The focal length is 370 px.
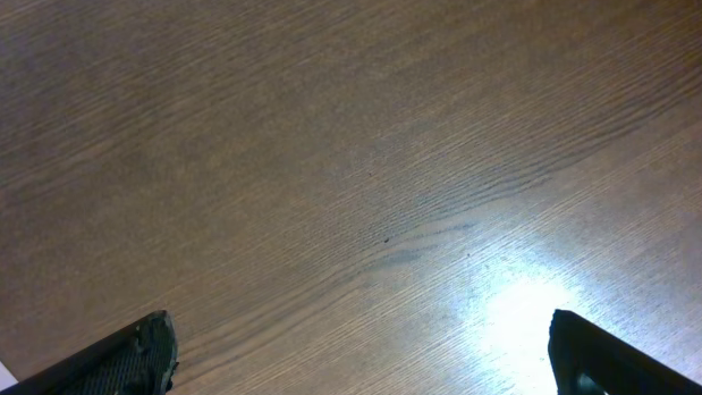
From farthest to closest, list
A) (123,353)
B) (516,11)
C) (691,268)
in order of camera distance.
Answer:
(691,268) > (516,11) > (123,353)

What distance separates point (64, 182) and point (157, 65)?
10.1 centimetres

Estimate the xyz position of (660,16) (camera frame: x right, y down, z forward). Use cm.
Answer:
(25.7, -15.0, 30.1)

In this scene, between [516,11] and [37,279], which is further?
[516,11]

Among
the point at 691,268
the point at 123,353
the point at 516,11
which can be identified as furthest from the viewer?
the point at 691,268

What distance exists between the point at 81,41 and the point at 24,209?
119mm

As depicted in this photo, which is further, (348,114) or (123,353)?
(348,114)

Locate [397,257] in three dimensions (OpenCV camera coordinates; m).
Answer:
(0.036, 0.046, 0.283)

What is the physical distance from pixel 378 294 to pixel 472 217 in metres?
0.095

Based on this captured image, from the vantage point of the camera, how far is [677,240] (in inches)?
12.49

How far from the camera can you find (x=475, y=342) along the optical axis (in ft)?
0.974

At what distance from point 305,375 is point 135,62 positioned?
0.836 ft

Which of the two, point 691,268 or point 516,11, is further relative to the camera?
point 691,268

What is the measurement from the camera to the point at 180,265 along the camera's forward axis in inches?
10.30

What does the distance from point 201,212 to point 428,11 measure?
0.730ft

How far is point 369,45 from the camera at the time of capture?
0.885 feet

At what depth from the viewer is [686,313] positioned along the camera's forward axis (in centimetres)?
32.4

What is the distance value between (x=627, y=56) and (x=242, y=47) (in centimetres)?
30.8

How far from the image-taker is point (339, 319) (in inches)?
11.03

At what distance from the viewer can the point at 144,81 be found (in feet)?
0.822

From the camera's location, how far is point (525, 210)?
0.969ft

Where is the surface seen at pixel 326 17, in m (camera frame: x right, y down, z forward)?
(-0.018, -0.130, 0.264)

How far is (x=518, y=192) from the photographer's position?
293mm
